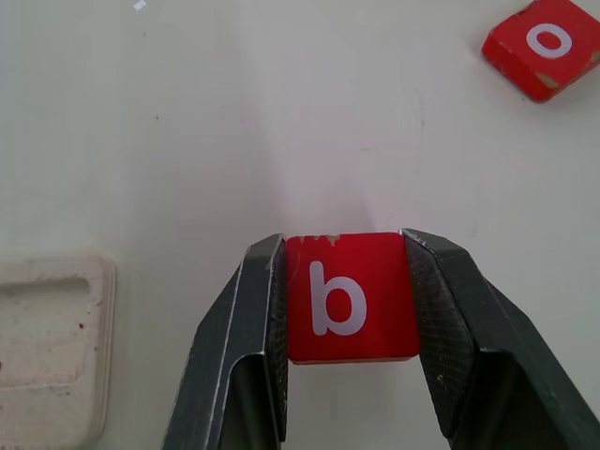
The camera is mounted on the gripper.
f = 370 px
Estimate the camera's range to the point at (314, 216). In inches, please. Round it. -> 5 inches
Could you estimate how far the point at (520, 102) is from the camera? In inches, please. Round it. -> 5 inches
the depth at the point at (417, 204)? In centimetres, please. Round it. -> 12 centimetres
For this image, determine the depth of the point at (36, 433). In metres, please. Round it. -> 0.11 metres
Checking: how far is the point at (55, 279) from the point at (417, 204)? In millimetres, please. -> 128 millimetres
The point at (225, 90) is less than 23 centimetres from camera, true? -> yes
